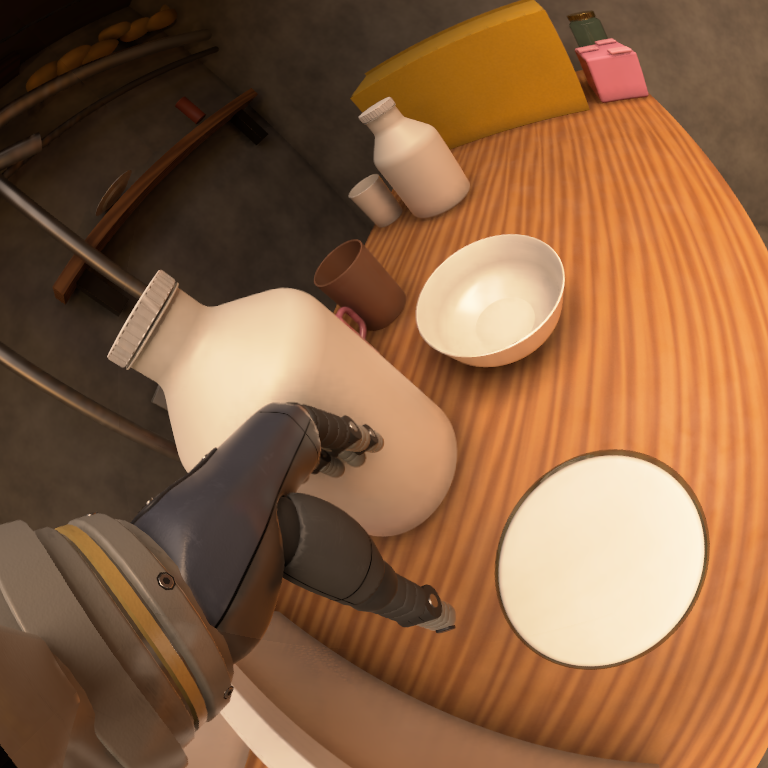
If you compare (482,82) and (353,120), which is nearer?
(482,82)

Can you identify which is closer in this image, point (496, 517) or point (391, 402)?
point (391, 402)

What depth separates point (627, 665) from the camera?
163 mm

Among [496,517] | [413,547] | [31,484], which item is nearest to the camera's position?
[496,517]

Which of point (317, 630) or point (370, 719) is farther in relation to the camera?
point (317, 630)

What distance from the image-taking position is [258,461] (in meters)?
0.10

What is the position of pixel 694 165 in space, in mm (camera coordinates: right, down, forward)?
(526, -370, 310)

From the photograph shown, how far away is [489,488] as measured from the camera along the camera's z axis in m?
0.34

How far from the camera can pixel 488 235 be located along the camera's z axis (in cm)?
52.6

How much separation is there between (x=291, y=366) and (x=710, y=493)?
1.207 feet

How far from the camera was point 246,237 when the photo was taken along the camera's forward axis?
4.345 feet

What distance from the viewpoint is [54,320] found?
732mm

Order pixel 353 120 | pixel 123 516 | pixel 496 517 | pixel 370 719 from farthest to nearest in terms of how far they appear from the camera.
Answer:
pixel 353 120, pixel 123 516, pixel 496 517, pixel 370 719

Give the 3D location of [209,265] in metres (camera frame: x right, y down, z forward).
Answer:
(-0.713, -0.484, 1.199)

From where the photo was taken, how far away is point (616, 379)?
300mm

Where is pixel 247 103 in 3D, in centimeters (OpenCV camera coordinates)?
(-64.6, -132.9, 112.2)

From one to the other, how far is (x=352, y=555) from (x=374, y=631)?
32.5 cm

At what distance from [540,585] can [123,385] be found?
130.3cm

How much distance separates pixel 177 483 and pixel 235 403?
0.13m

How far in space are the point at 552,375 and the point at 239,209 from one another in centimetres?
147.3

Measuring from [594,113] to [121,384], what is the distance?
5.340ft

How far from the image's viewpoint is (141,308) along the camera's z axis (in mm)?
175

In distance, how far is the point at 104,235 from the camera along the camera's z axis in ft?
2.43
